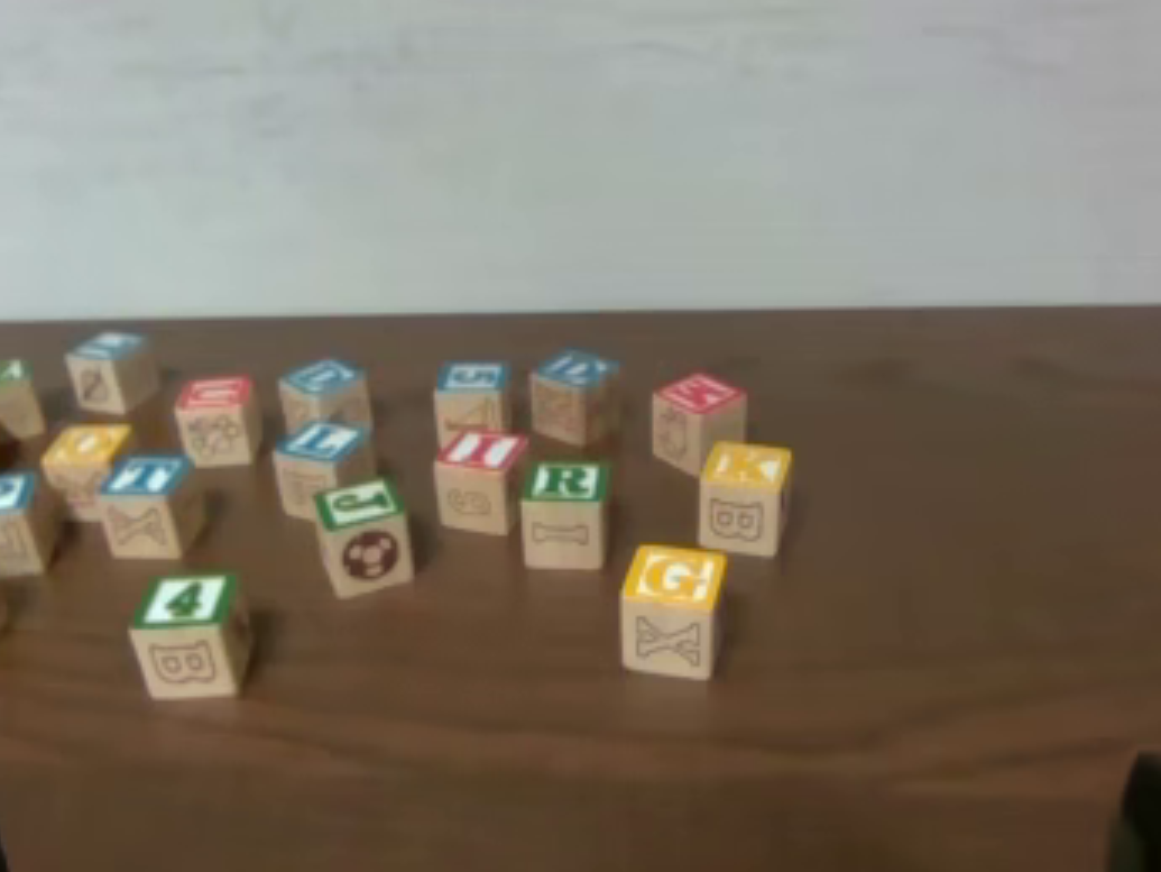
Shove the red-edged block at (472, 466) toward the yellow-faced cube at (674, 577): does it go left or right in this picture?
right
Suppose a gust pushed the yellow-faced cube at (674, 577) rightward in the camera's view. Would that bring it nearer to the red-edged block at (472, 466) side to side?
no
